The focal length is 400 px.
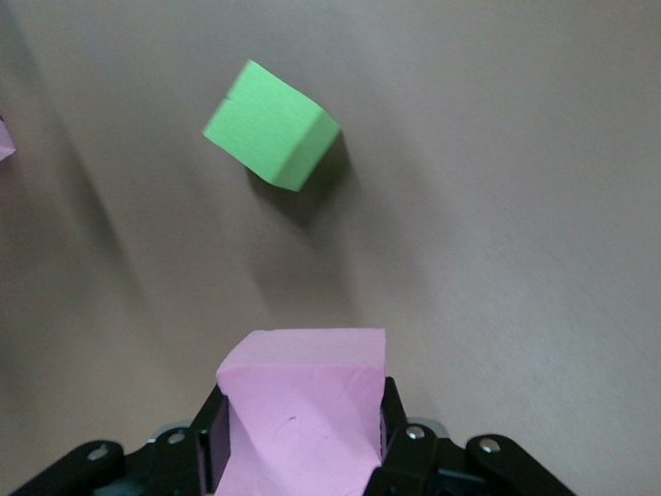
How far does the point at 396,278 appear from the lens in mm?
306

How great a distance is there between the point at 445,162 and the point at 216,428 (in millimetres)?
240

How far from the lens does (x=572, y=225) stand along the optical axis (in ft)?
0.92

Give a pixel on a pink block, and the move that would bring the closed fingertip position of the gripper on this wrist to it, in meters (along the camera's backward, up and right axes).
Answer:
(306, 414), offset (0.027, 0.003, 0.002)

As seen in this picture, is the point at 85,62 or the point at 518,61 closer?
the point at 518,61

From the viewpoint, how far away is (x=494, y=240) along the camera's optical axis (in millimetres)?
290

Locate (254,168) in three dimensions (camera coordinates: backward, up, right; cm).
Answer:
(-26.3, 5.3, -5.2)

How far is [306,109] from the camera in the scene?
0.836ft

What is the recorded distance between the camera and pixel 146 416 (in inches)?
14.04

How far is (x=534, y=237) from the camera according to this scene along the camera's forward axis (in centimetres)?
28.4

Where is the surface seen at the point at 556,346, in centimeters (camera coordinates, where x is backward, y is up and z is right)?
(-28.4, -7.0, 16.0)

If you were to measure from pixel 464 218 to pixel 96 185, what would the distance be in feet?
1.04

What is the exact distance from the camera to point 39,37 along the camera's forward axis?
36.3 cm

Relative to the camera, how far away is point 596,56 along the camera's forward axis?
272 millimetres

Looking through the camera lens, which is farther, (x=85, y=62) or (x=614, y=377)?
(x=85, y=62)

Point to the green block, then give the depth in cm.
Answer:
(272, 126), 26.0 cm

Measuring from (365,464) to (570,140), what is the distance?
25.8 cm

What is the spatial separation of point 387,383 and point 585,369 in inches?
8.27

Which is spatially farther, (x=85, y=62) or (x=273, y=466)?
(x=85, y=62)
